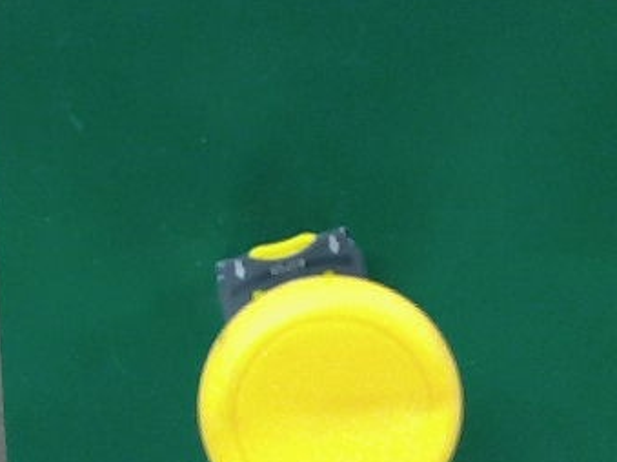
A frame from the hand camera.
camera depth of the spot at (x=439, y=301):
194 millimetres
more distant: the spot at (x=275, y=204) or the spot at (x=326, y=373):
the spot at (x=275, y=204)
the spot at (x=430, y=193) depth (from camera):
191 millimetres
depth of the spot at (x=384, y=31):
186 millimetres
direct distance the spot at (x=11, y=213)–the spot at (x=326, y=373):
82 millimetres
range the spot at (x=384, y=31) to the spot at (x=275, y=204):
45 millimetres
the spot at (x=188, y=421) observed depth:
193 millimetres
